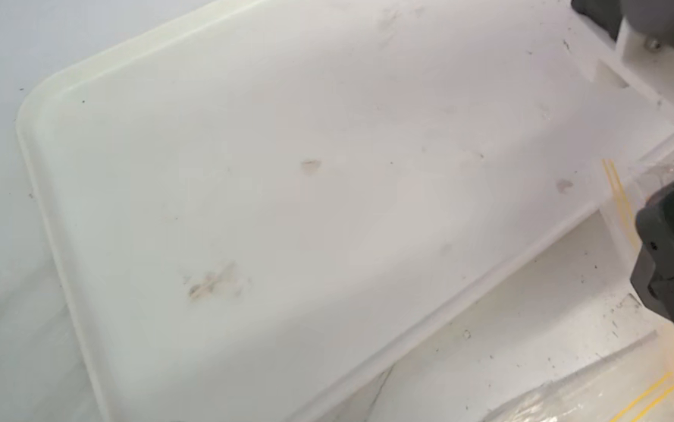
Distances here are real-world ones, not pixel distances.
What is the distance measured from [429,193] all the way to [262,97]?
129mm

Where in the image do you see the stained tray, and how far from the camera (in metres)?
[73, 157], 0.354 metres

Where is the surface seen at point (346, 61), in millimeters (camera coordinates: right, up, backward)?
(9, 96, -350)

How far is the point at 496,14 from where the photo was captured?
34.7 centimetres

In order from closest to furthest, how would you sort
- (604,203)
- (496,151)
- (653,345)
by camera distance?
(653,345), (604,203), (496,151)

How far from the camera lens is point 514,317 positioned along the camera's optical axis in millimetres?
259

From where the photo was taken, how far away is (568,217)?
27.2 cm

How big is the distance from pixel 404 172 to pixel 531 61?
0.117m

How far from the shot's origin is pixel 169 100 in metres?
0.361

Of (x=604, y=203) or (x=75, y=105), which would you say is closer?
(x=604, y=203)

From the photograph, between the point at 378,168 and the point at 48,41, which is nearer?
the point at 378,168

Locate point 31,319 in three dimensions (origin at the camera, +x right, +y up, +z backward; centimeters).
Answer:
(-15.0, -5.0, -31.4)

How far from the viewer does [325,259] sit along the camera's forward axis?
11.49 inches

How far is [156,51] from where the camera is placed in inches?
15.10

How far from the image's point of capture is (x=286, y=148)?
0.328 m

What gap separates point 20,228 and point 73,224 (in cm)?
3.1

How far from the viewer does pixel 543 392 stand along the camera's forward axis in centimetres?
24.1

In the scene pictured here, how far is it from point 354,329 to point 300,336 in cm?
2.7
